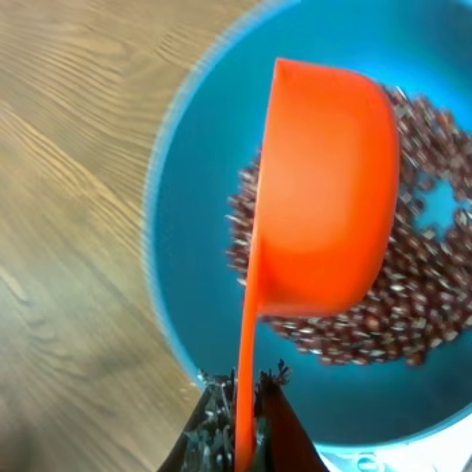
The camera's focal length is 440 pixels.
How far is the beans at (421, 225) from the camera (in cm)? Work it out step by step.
Real size ≈ 11.1 cm
Endpoints: (349, 363), (469, 134)
Size in the image = √((469 - 349)² + (363 - 134)²) = 259 px
Distance = focal length × real size / size in the image = 440 × 11.1 / 259 = 18.9 cm
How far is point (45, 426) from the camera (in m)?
0.43
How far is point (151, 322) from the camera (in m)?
0.35
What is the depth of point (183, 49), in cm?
35.8
